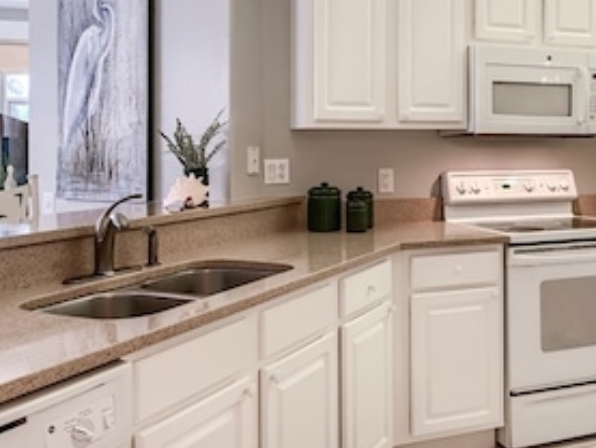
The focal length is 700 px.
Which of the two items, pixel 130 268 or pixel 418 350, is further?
pixel 418 350

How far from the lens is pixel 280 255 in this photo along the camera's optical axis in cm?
254

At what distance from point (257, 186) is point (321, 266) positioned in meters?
0.97

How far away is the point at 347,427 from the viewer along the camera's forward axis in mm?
2412

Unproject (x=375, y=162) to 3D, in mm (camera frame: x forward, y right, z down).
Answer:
(3392, 385, -304)

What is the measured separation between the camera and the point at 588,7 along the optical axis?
3253 millimetres

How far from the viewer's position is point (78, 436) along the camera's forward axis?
1.40 meters

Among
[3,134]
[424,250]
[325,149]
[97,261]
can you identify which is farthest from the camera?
[3,134]

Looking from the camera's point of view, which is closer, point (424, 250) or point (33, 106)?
point (424, 250)

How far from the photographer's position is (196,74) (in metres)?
3.14

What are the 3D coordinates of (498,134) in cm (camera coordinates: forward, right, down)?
(332, 99, -44)

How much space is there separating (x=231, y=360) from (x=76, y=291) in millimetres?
486

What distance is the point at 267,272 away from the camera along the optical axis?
235cm

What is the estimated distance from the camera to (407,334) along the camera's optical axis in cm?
281

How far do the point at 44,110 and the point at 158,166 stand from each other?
0.77 m

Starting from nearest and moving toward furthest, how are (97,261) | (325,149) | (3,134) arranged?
1. (97,261)
2. (325,149)
3. (3,134)

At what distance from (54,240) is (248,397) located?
0.73 m

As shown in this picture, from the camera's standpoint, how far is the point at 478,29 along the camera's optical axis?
3.10 meters

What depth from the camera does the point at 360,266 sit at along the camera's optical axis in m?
2.46

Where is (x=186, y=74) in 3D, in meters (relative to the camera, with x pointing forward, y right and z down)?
(3.17, -0.49, -0.68)

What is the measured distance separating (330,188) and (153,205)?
756 millimetres

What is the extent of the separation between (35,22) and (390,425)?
104 inches

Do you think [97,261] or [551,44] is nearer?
[97,261]
